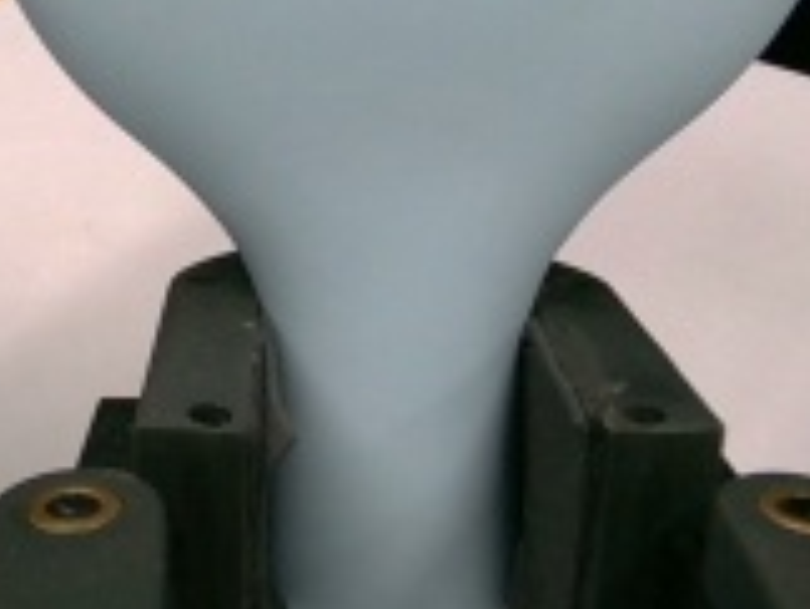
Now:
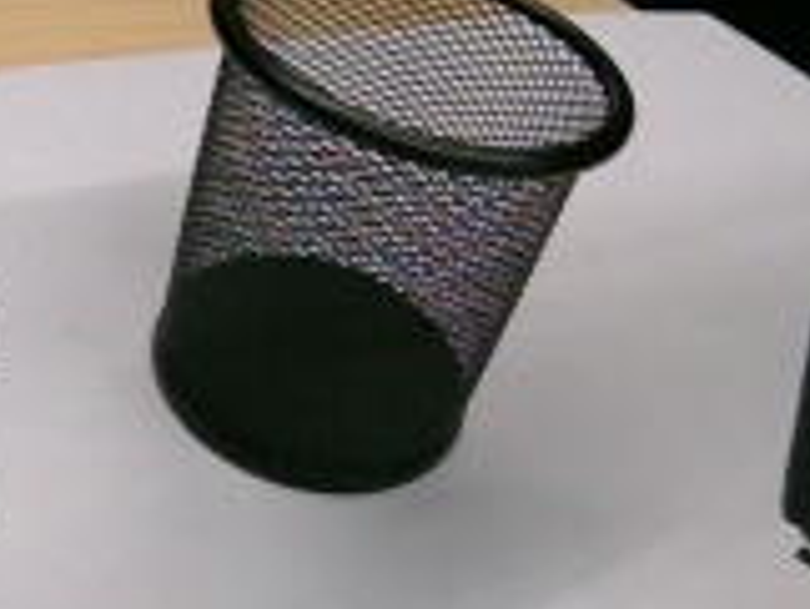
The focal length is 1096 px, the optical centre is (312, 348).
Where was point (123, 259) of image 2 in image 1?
out of view
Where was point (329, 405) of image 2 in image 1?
out of view
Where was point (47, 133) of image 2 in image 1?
out of view
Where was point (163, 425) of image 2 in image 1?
out of view
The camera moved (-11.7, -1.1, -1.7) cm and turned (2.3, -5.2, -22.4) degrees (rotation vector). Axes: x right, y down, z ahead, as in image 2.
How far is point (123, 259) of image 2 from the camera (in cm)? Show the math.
Match in image 1: out of view, so can't triangulate
Depth by eye ≈ 30.5 cm
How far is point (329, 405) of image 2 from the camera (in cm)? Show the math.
Match in image 1: out of view, so can't triangulate
Depth by eye ≈ 24.4 cm
